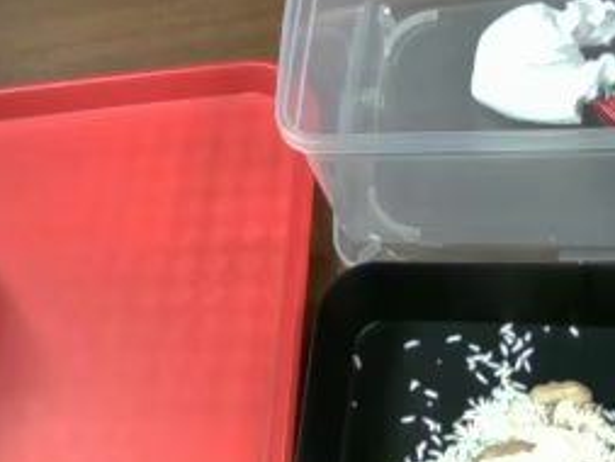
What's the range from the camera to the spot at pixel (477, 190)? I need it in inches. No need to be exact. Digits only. 13
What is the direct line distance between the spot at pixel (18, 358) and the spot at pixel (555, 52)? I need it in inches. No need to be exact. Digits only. 12
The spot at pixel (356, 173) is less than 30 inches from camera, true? yes
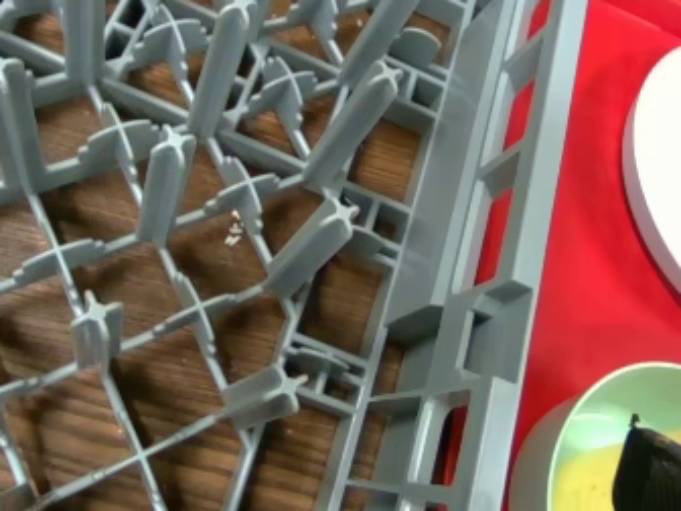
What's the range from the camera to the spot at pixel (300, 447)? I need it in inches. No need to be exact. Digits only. 10
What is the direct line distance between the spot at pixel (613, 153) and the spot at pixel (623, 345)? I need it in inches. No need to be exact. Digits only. 4
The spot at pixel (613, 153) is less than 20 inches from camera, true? yes
